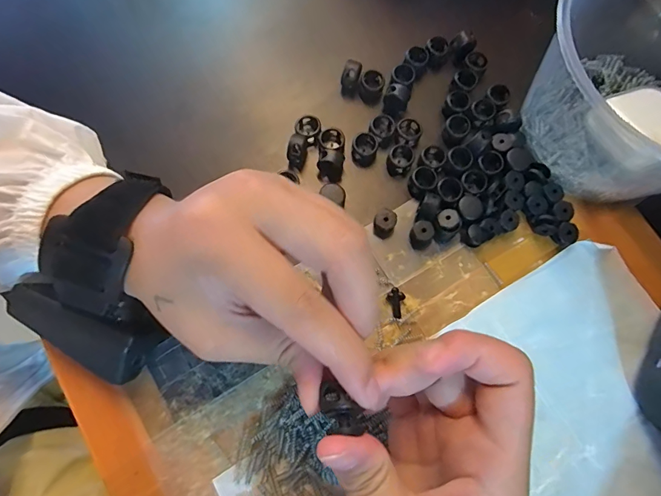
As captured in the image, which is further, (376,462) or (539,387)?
(539,387)

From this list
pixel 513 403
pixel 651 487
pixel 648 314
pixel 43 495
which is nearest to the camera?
pixel 513 403

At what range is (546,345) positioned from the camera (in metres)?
0.233

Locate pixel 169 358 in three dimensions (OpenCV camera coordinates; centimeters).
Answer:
(-9.2, 6.3, 22.4)

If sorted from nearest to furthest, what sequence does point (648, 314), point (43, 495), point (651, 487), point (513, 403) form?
1. point (513, 403)
2. point (651, 487)
3. point (648, 314)
4. point (43, 495)

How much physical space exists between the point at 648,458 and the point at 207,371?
251 millimetres

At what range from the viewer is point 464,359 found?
13.9 centimetres

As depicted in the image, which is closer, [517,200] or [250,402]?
[250,402]

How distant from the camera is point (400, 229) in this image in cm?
25.3

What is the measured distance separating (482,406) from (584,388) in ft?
0.419

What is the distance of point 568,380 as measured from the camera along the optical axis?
0.751 feet

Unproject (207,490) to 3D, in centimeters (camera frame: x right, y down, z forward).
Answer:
(-6.5, 12.8, 20.7)

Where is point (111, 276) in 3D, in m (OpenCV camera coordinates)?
(-0.097, 0.013, 0.174)

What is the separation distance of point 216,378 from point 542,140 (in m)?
0.254

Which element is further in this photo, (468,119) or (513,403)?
(468,119)

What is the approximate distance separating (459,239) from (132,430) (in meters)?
0.218

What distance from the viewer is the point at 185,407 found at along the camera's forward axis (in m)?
0.216

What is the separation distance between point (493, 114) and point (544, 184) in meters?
0.057

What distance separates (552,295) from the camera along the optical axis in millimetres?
239

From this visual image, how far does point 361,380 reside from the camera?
134 mm

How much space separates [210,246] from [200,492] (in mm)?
153

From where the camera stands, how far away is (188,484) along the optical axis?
0.681 feet

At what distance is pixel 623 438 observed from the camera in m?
0.221
